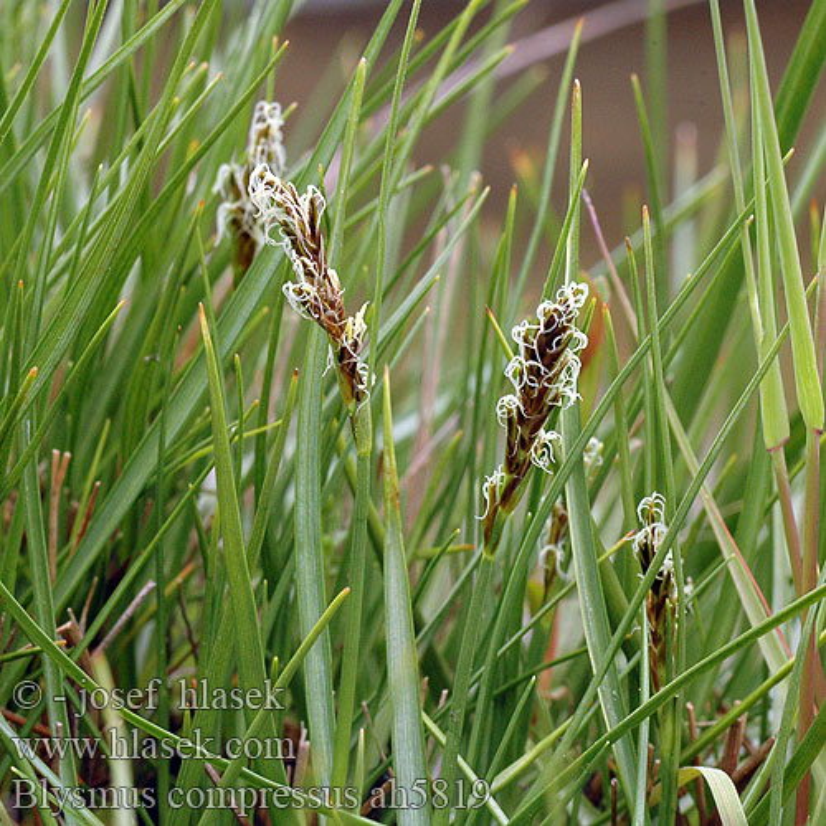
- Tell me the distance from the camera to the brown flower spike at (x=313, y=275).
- 14 centimeters
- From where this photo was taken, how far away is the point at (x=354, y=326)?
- 14 centimeters
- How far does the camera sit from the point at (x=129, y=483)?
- 17 centimeters
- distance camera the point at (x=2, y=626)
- 17 centimeters
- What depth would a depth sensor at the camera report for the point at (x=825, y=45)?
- 18 centimeters
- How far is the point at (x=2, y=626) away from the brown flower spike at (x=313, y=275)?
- 6 centimeters
